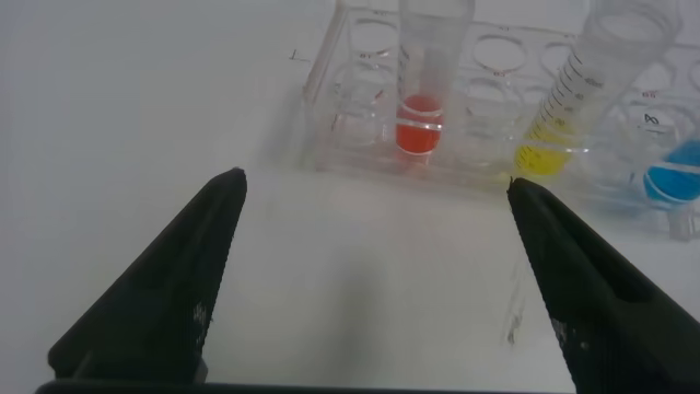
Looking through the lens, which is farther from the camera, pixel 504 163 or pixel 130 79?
pixel 130 79

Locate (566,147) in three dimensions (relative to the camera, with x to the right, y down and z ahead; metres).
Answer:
(0.116, -0.029, 0.187)

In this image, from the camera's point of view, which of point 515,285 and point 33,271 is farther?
point 33,271

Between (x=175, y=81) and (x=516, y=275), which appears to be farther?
(x=175, y=81)

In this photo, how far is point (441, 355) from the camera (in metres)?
0.199

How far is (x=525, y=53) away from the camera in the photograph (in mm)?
288

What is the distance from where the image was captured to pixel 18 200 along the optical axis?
272 millimetres

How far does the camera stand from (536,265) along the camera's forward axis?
4.03 inches

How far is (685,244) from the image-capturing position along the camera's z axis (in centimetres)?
21.6

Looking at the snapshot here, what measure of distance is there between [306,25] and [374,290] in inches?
10.01

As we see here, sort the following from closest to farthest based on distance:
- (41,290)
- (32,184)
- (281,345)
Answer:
(281,345) < (41,290) < (32,184)

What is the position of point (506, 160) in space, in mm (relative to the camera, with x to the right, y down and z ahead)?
(110, -28, 245)

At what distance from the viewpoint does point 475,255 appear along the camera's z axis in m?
0.222

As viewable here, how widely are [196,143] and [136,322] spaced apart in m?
0.238

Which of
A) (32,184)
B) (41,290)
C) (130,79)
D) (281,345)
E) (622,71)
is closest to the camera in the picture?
(622,71)

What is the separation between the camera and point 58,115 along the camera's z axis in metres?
0.309

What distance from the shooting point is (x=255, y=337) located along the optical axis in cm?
21.3

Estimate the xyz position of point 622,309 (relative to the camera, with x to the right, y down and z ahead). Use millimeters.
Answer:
(57, 22, 73)

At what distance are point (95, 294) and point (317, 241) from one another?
152 mm

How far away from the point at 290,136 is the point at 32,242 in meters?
0.202

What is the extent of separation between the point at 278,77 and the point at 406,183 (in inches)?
5.93

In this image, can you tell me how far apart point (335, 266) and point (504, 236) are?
0.110 m

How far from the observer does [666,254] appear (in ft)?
0.701
